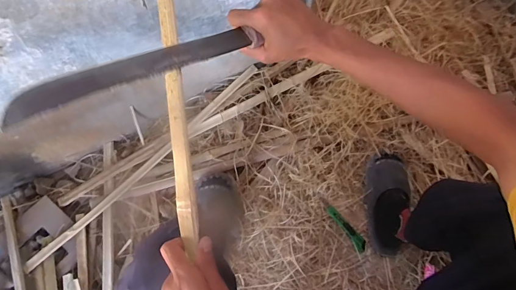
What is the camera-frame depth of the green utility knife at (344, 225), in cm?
96.4
